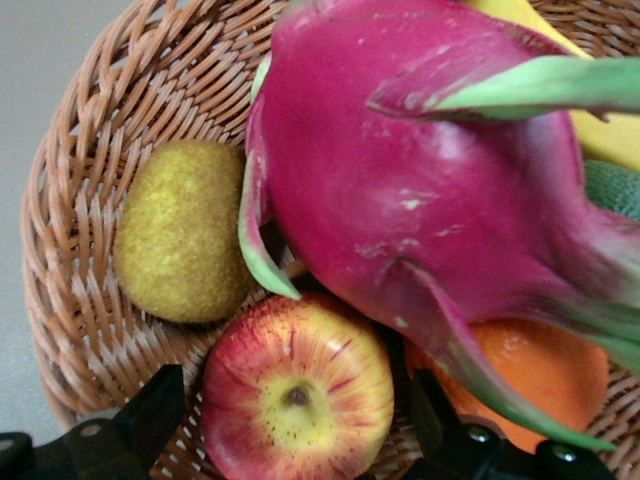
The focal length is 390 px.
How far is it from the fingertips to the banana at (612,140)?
17.2 cm
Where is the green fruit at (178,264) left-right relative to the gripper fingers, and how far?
left by 3.6 cm
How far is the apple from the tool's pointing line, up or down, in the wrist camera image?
up by 2.0 cm
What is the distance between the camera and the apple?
12.5 cm
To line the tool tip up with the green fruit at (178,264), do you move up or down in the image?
up
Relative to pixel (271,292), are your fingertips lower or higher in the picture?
lower
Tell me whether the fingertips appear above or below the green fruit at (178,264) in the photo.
below
